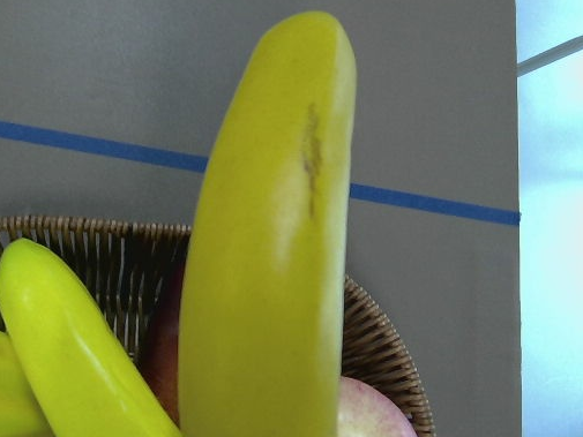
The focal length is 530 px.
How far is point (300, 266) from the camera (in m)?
0.109
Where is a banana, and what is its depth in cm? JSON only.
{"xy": [263, 289], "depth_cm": 10.8}
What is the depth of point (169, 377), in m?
0.244
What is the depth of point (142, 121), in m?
0.330
